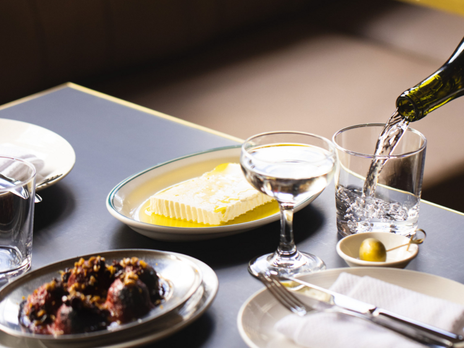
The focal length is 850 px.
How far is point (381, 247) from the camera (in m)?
0.759
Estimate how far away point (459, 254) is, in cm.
80.3
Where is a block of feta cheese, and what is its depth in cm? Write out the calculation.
Position in the image: (209, 196)
Opposite edges: (150, 205), (268, 196)
Size in the image = sqrt((268 - 150)^2 + (205 - 196)^2) = 118 px
Physical size ≈ 12.2 cm
Distance = focal length * physical size / size in the image = 850 * 12.2 / 118 = 87.9 cm
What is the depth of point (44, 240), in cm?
83.9
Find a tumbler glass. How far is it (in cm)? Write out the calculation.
Position in the image: (389, 186)
Opposite edges: (378, 124), (378, 230)
Size in the image = 230 - 124 = 106 px
Physical size ≈ 10.2 cm
Distance = focal length * physical size / size in the image = 850 * 10.2 / 106 = 81.8 cm
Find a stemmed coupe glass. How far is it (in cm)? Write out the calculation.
Position in the image: (289, 188)
Opposite edges: (286, 275), (288, 131)
Size in the image = sqrt((288 - 286)^2 + (275 - 131)^2) = 144 px
Physical size ≈ 12.7 cm
Distance = focal length * physical size / size in the image = 850 * 12.7 / 144 = 75.0 cm
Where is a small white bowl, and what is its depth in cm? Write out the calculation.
Position in the image: (389, 243)
Opposite edges: (336, 247), (418, 251)
Size in the image = sqrt((418 - 336)^2 + (251 - 247)^2) = 82 px
Physical size ≈ 7.5 cm
Distance = focal length * physical size / size in the image = 850 * 7.5 / 82 = 77.7 cm
